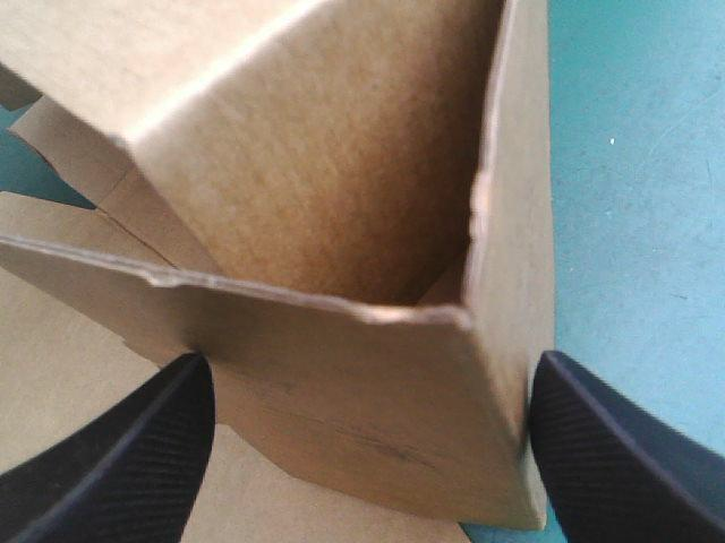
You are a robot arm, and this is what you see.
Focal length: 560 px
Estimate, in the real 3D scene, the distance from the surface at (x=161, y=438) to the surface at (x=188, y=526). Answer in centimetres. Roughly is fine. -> Looks like 18 centimetres.
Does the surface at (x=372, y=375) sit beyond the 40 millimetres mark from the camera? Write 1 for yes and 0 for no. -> 1
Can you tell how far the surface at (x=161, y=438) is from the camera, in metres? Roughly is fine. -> It's about 0.09 metres away.
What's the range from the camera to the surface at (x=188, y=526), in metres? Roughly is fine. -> It's roughly 0.25 metres from the lens.
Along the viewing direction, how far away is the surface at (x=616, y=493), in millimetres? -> Roughly 85 millimetres.
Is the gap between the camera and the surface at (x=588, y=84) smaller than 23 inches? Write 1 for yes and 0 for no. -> 1
